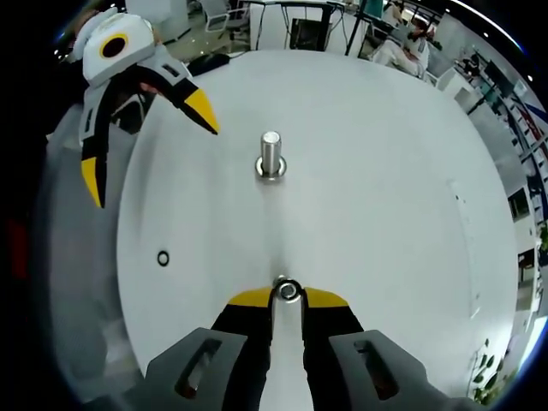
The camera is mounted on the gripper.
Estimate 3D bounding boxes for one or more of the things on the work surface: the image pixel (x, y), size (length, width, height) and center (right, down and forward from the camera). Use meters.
silver metal bolt: [270, 165]; [0.033, 0.023, 0.067]; [-0.004, -0.046, 0.185] m

